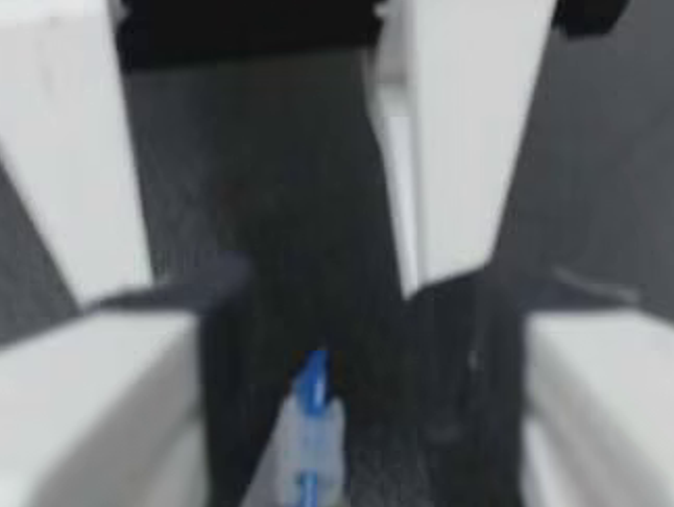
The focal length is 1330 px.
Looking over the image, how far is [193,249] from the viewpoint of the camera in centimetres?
37.1

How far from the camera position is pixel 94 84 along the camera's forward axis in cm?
17.8

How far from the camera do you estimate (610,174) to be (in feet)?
1.274

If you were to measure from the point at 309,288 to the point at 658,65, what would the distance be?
134 millimetres

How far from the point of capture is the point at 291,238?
14.69 inches

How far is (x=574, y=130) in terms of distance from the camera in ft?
1.300

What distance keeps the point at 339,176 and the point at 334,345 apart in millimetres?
54

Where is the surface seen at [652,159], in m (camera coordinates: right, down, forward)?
(0.093, -0.028, 0.391)

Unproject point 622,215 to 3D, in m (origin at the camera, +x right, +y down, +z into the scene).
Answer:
(0.082, -0.011, 0.381)

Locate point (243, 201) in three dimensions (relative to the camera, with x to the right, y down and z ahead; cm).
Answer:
(-2.7, -1.5, 37.9)

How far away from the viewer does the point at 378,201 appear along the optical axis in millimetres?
380

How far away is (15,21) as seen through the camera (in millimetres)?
175

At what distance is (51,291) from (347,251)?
0.269ft

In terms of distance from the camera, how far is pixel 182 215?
376 millimetres

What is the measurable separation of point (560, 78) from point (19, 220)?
16.6cm

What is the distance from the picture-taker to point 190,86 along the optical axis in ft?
1.312
